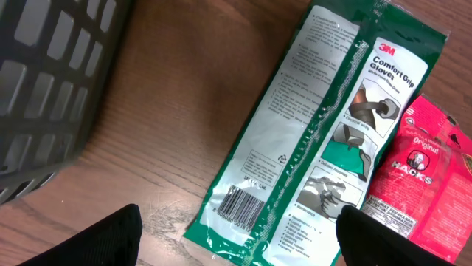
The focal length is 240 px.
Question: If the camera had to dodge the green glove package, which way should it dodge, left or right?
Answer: Left.

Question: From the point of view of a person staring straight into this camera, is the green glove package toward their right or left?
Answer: Left.

